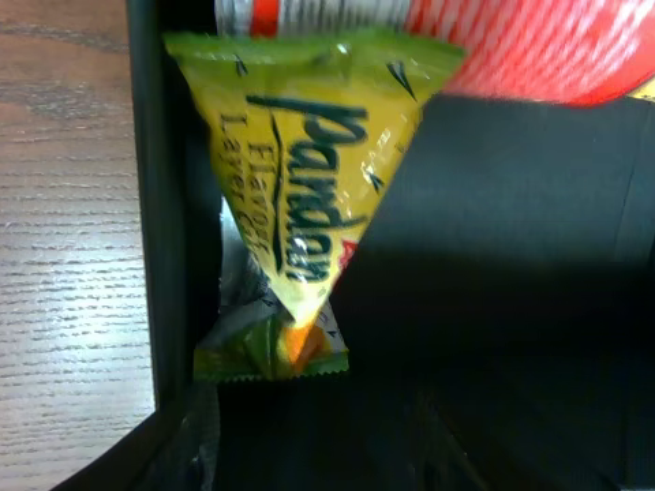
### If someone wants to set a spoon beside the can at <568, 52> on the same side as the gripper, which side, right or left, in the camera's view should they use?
Left.

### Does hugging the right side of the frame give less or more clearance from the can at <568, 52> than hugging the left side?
Less.

